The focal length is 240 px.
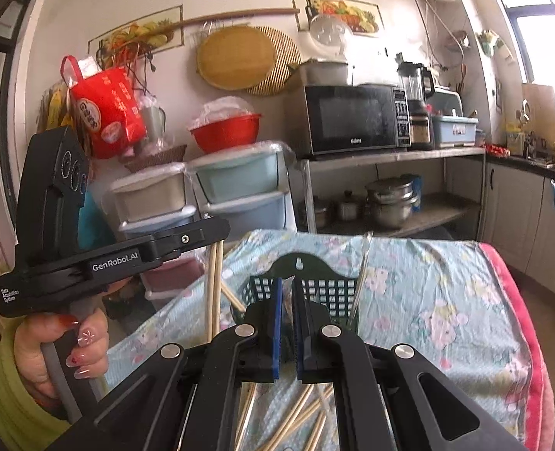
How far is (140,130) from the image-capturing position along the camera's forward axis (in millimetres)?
871

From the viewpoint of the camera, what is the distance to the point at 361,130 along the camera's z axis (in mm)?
823

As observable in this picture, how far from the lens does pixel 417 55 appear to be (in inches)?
41.93

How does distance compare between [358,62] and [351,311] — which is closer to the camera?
[351,311]

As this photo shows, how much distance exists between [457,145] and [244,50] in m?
1.230

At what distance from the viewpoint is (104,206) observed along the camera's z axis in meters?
0.794

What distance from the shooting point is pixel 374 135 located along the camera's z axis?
83.8 centimetres

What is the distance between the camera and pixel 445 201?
1215 millimetres

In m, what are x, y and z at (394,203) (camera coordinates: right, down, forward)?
(0.505, -0.096, 0.936)

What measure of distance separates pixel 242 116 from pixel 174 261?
23.60 inches

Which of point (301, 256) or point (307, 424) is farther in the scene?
point (301, 256)

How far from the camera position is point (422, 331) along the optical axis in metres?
0.319

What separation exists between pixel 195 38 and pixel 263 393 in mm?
1374

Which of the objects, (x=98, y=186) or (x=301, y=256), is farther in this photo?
(x=98, y=186)

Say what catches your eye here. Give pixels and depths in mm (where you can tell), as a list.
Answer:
- chopsticks [214, 281]: 177 mm
- clear stick [362, 273]
- black mesh utensil basket [327, 288]
- light blue flowered cloth [424, 281]: 440 mm

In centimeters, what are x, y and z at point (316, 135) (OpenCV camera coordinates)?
(13.6, -32.2, 79.5)

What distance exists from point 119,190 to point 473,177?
187.7cm

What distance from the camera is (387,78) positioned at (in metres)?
1.102
